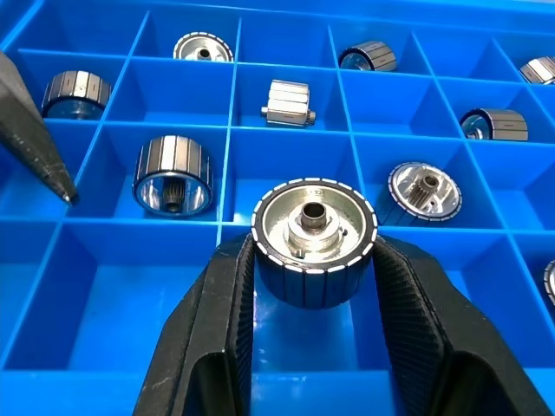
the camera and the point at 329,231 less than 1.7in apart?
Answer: Nope.
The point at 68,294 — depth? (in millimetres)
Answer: 115mm.
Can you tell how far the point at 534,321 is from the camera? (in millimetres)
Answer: 110mm.
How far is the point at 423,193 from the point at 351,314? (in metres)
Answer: 0.060m.
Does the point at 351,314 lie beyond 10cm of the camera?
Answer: Yep.
